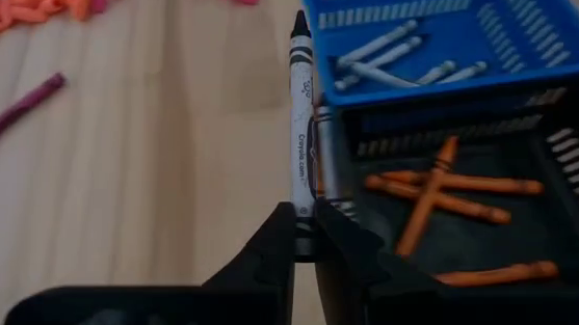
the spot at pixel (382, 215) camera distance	20.6 centimetres.
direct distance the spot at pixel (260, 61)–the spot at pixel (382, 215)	14.5 centimetres.
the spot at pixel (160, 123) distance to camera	23.9 centimetres.
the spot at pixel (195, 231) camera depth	20.6 centimetres.
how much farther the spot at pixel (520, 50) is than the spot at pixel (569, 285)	4.3 centimetres.
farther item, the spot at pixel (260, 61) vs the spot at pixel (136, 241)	The spot at pixel (260, 61).
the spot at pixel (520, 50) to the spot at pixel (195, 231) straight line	24.4 centimetres.
